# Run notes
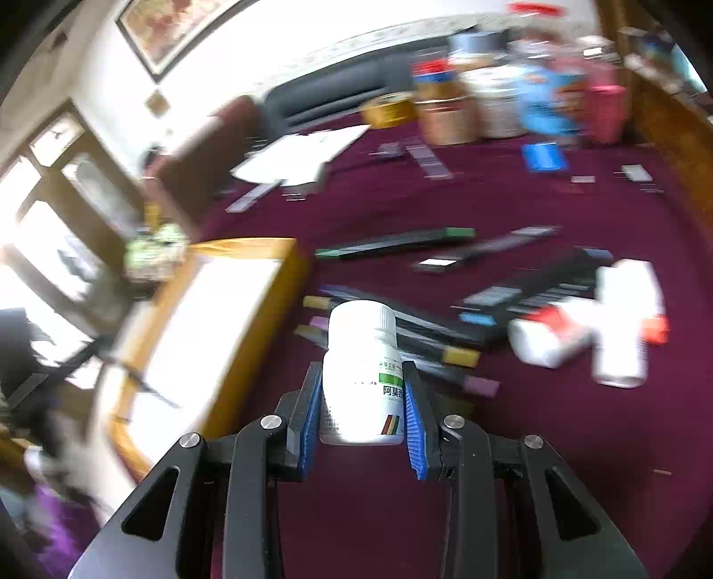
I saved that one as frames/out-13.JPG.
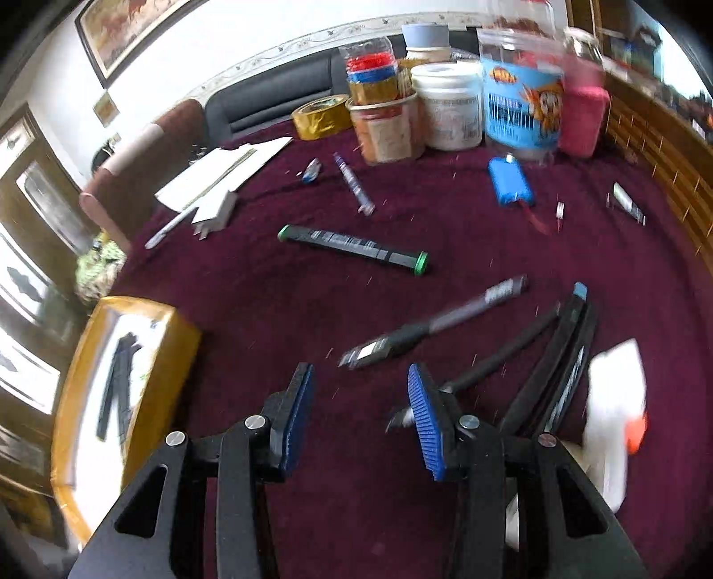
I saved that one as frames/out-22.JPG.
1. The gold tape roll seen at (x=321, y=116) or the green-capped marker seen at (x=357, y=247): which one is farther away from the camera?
gold tape roll
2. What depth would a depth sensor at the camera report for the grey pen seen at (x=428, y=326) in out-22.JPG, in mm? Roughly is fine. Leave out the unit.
181
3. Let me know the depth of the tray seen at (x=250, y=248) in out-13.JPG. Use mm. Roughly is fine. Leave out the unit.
322
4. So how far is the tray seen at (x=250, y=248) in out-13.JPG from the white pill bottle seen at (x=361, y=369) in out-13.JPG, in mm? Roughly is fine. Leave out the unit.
279
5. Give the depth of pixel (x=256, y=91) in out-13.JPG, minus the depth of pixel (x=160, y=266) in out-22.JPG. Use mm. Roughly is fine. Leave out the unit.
1065
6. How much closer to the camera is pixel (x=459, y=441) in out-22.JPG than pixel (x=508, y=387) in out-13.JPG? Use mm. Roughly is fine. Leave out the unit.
91
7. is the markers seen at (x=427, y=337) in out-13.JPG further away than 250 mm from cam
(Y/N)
N
